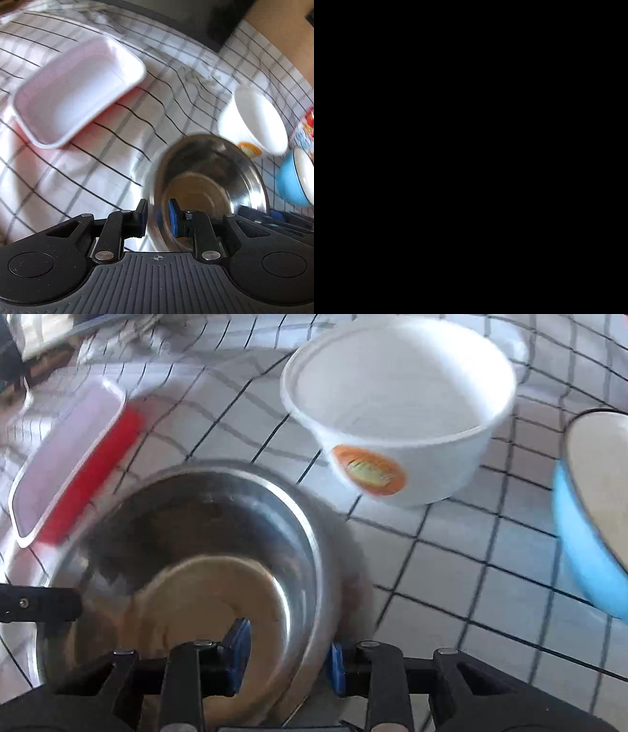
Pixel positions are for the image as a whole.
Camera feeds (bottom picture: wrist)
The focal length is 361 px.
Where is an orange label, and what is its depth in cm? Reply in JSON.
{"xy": [369, 470], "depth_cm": 20.9}
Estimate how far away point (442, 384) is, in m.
0.232
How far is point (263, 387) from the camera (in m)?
0.321
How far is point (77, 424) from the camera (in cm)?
32.3
